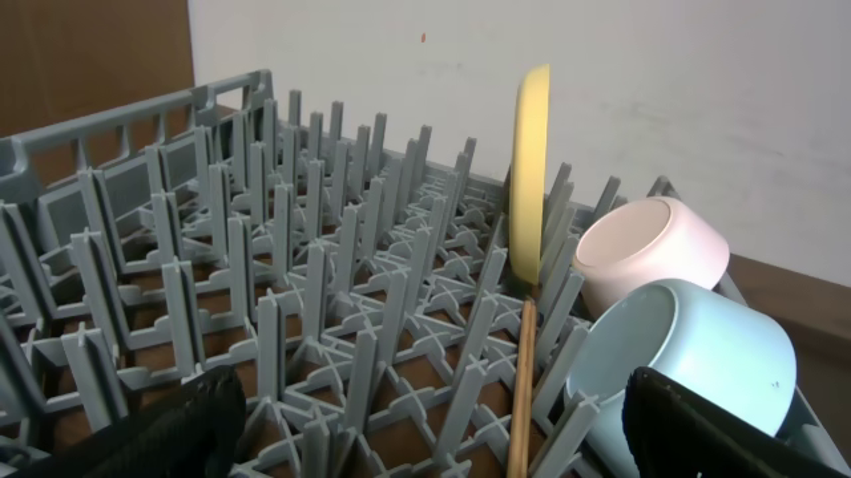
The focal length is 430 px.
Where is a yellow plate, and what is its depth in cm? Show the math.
Location: (533, 94)
Endpoints: (522, 278), (533, 69)
Span in pixels = √((533 − 522)² + (278 − 69)²) = 209 px
Physical span ≈ 15.2 cm
Distance = focal length × physical span / span in pixels = 430 × 15.2 / 209 = 31.3 cm
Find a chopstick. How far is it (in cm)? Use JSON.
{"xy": [519, 445], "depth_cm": 24.4}
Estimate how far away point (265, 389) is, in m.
0.245
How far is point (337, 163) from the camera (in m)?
0.474
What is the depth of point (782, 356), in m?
0.191
